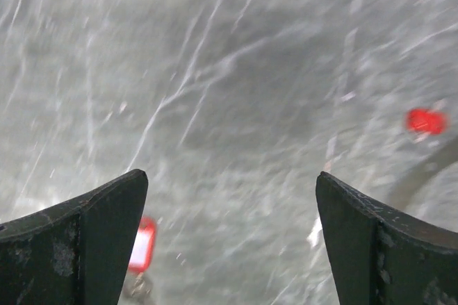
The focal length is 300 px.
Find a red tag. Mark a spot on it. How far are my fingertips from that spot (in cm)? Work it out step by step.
Where the fingertips would meet: at (230, 175), depth ≈ 14.9 cm
Red tag: at (142, 254), depth ≈ 25.8 cm
Ahead = object depth - fingertip depth = 25.8 - 14.9 = 10.9 cm
Right of the fingertips ≈ -8.1 cm
Down from the fingertips ≈ 8.2 cm
Distance = √(ahead² + right² + down²) = √(10.9² + (-8.1)² + 8.2²) = 15.9 cm
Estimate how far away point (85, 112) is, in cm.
24.2
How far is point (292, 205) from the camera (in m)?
0.287
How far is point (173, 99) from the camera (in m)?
0.255
